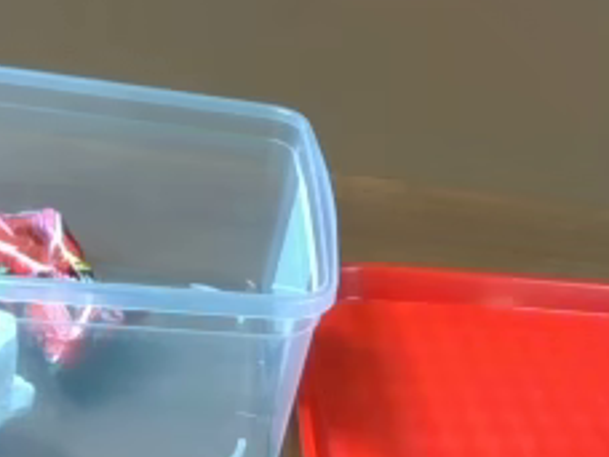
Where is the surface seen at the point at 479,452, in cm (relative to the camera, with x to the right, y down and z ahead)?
(7.7, 9.9, 37.2)

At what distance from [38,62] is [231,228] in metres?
0.218

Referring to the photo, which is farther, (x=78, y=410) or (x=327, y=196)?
(x=327, y=196)

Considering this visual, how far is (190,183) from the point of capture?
44.2 centimetres

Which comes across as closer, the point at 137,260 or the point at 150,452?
the point at 150,452

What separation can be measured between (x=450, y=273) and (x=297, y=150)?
0.126 m

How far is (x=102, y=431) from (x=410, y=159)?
1.217 feet

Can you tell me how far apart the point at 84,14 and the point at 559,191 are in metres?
0.351

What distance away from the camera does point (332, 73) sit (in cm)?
59.5

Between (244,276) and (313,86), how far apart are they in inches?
7.30

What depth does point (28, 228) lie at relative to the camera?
419mm

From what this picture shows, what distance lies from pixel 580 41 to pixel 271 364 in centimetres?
39.7

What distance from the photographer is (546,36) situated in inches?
22.99

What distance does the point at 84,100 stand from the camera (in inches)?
16.70

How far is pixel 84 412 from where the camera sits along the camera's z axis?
30.1cm

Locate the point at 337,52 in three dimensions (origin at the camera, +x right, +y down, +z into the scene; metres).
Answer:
(0.024, -0.117, 0.589)

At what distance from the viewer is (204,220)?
45.0 centimetres

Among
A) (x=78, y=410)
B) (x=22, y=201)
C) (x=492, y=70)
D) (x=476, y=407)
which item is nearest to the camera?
(x=78, y=410)

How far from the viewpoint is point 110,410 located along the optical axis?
0.301 meters

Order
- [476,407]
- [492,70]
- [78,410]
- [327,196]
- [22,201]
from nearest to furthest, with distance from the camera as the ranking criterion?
[78,410], [327,196], [476,407], [22,201], [492,70]

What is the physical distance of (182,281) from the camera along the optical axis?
464 mm

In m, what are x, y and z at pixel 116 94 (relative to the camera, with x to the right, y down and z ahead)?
(-0.086, -0.062, 0.425)
